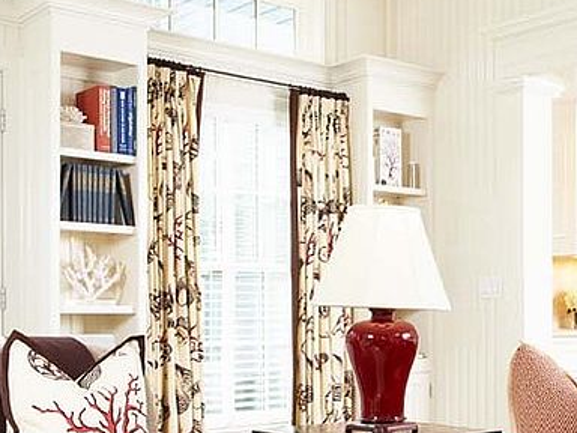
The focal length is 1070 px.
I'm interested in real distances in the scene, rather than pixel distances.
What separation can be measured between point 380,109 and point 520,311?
4.26 ft

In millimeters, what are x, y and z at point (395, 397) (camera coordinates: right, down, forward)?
(382, 645, 3770)

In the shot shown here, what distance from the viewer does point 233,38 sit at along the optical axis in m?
5.59

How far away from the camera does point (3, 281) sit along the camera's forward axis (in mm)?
4672

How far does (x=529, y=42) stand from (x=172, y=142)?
1.82 metres

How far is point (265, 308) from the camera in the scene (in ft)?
18.1

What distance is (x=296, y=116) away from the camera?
5.59 meters

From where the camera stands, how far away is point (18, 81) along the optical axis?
4756mm

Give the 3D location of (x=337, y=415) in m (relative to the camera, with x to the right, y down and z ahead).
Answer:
(0.25, 1.04, 5.52)

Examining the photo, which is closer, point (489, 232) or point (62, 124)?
point (62, 124)

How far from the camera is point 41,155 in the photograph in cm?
457

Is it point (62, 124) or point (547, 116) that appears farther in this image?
point (547, 116)

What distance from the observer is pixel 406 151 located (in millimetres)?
6037

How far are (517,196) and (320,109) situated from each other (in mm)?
1111

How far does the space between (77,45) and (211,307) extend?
1.44 m

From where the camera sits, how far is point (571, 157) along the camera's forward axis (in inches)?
282

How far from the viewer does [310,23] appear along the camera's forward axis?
588cm

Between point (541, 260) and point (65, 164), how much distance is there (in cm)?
240

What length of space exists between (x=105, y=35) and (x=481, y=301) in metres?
2.31

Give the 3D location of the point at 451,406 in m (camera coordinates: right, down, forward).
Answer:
(0.88, 1.03, 5.69)

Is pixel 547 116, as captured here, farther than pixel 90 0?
Yes
